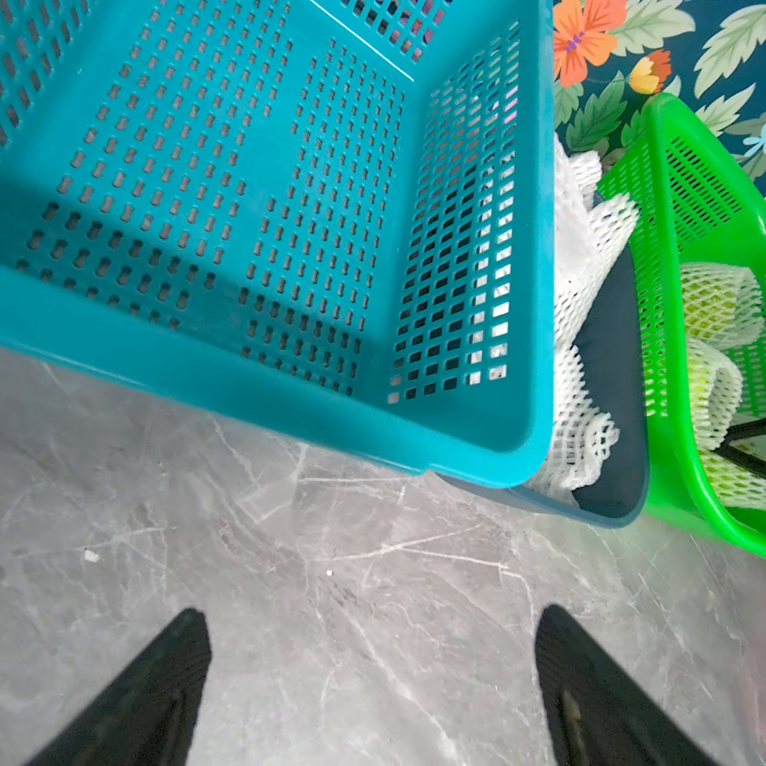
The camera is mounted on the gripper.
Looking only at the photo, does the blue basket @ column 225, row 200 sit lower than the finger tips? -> no
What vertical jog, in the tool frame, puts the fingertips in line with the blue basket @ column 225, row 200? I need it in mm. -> up: 66
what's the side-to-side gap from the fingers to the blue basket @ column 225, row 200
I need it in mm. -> left: 87
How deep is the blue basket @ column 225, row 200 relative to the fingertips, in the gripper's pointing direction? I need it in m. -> 0.196
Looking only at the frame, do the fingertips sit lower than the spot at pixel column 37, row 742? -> no
